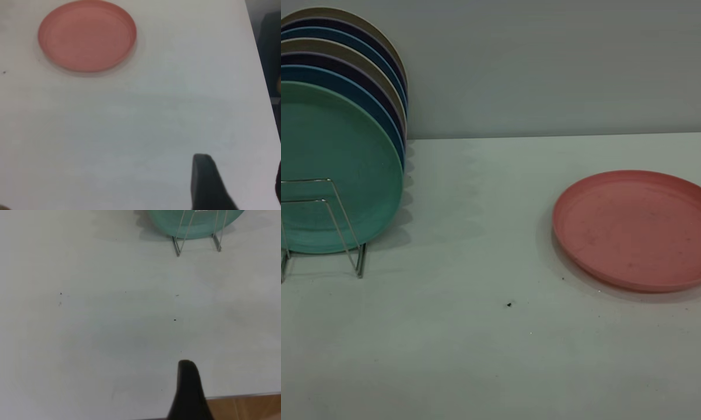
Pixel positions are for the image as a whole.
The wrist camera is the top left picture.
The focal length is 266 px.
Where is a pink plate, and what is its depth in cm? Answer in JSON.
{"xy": [87, 35], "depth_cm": 58.0}
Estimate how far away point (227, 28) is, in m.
0.615
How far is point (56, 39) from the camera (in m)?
0.569
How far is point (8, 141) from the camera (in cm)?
45.4
